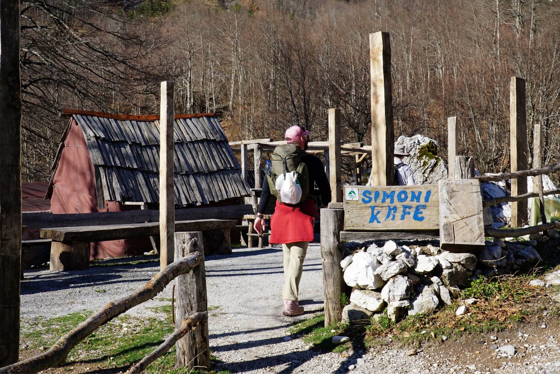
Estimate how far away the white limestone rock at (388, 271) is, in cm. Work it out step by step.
Opposite edges: (378, 275), (404, 263)
Physical size ~ 27.0 cm
Size in the image = sqrt((404 - 378)**2 + (275 - 263)**2) = 29 px
Focal length ~ 510 px
Distance from the camera = focal length * physical size / size in the image = 510 * 27.0 / 29 = 474.8 cm
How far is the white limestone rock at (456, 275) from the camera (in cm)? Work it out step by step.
Opposite edges: (441, 273), (471, 273)
Physical size ~ 28.0 cm
Size in the image = 471 - 441 = 30 px
Distance from the camera = focal length * physical size / size in the image = 510 * 28.0 / 30 = 476.0 cm
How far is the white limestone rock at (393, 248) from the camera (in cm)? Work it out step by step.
Opposite edges: (385, 242), (398, 254)
Physical size ~ 17.4 cm
Size in the image = sqrt((398 - 385)**2 + (254 - 242)**2) = 18 px
Distance from the camera = focal length * physical size / size in the image = 510 * 17.4 / 18 = 493.0 cm
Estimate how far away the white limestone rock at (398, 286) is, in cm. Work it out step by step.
Opposite edges: (381, 290), (412, 290)
Physical size ~ 29.1 cm
Size in the image = 412 - 381 = 31 px
Distance from the camera = focal length * physical size / size in the image = 510 * 29.1 / 31 = 478.7 cm
